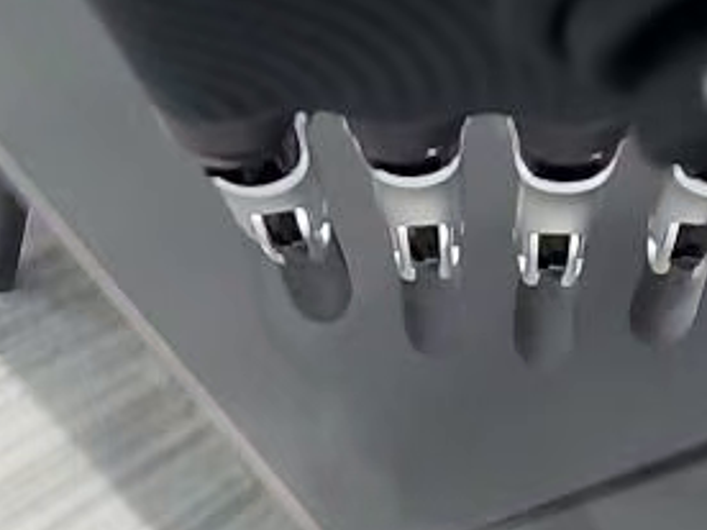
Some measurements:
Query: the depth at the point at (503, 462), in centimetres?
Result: 31.4cm
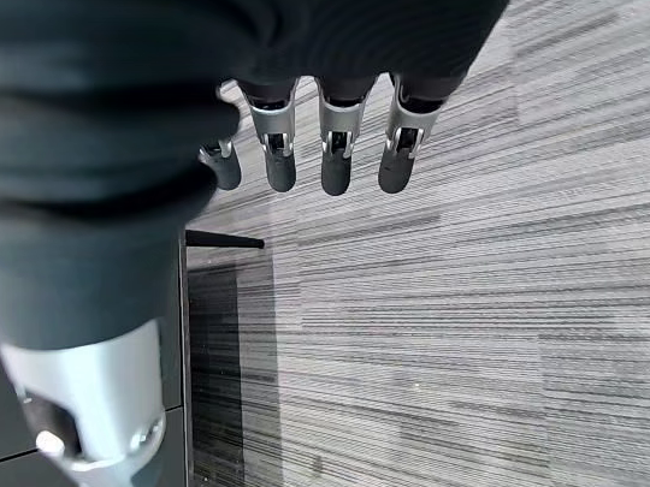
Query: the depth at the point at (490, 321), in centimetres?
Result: 63.8cm
